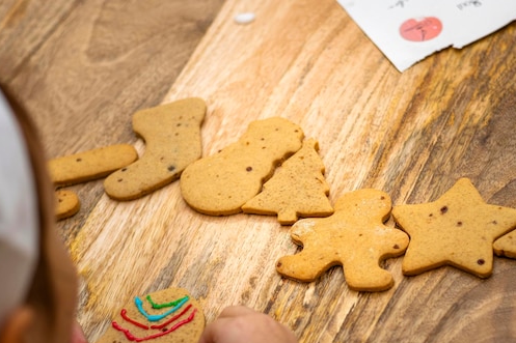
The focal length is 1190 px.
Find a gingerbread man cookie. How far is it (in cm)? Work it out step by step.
Location: (348, 243)
Endpoints: (276, 266), (397, 229)
Size in the image = sqrt((397 - 276)^2 + (266 - 229)^2) = 127 px
Real size: about 7.5 cm
Distance = focal length * real size / size in the image = 1190 * 7.5 / 127 = 70.3 cm
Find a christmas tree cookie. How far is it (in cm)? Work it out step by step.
Location: (295, 189)
Endpoints: (255, 213), (322, 163)
Size in the image = sqrt((322 - 255)^2 + (213 - 163)^2) = 84 px
Real size: about 5.2 cm
Distance = focal length * real size / size in the image = 1190 * 5.2 / 84 = 73.7 cm
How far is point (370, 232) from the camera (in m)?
0.706
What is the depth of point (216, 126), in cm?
81.0
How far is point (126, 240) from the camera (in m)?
0.738
